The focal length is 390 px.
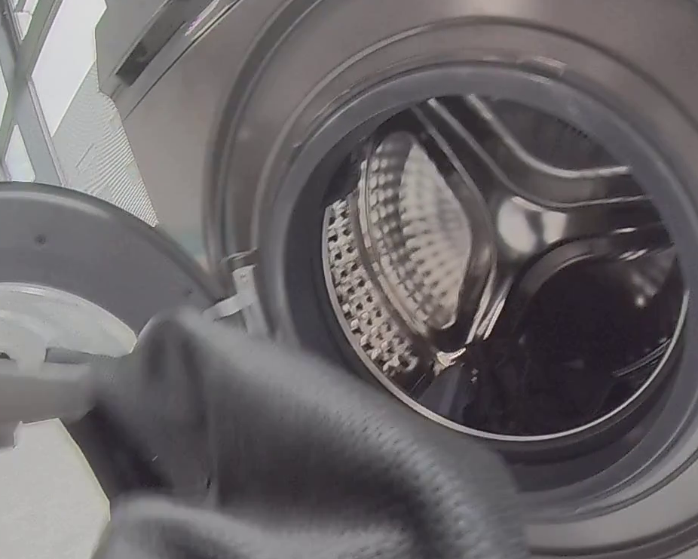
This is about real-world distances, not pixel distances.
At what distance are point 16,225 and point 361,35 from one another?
27.9 cm

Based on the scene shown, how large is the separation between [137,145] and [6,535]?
1.310 feet

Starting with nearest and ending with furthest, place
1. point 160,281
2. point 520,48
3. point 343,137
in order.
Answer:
point 520,48 → point 343,137 → point 160,281

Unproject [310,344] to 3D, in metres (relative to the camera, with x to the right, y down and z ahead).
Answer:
(-0.034, 0.058, 0.351)

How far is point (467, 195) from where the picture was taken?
494mm

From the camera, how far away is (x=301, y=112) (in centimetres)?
25.8

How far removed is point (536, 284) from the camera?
1.583ft

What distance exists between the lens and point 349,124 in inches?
9.40

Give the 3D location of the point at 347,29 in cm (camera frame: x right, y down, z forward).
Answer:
(0.2, -14.8, 21.7)

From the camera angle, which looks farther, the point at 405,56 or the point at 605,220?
the point at 605,220

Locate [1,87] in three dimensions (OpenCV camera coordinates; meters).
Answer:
(-2.433, -1.518, 2.079)

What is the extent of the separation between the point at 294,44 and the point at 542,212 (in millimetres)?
338

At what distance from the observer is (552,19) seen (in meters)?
0.163

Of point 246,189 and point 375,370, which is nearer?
point 246,189

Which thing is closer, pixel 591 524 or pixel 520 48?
pixel 520 48

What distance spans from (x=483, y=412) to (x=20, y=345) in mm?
420

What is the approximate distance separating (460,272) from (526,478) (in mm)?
308

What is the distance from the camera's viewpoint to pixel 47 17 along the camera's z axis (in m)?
1.534

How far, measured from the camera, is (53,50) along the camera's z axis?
164.2 cm

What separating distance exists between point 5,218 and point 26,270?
4.5 cm

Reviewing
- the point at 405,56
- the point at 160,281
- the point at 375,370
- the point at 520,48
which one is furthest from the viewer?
the point at 375,370

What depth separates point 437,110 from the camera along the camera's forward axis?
0.493 metres

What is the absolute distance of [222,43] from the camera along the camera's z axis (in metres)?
0.259
